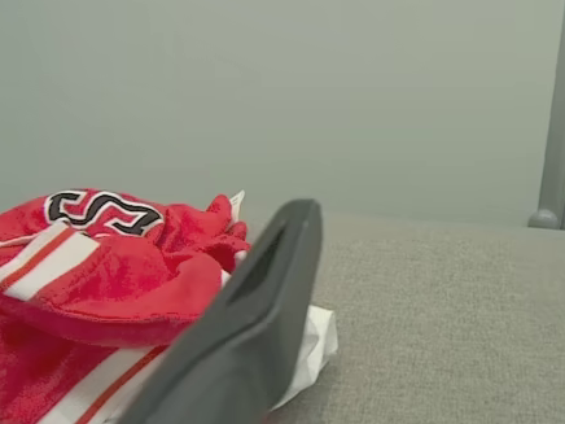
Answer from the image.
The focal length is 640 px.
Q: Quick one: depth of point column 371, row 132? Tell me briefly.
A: Somewhere near 80.1 cm.
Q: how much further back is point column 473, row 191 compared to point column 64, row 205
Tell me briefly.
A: The gap is 41.8 cm.
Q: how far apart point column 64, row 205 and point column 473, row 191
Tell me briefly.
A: My estimate is 55.6 cm.
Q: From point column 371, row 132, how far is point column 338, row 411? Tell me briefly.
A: 53.4 cm or so.
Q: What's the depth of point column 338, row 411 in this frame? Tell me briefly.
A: Its depth is about 31.2 cm.
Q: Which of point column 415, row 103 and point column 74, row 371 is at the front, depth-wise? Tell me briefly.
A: Point column 74, row 371.
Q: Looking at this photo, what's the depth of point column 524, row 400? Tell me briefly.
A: About 30.3 cm from the camera.
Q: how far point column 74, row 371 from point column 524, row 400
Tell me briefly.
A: It's about 20.5 cm.
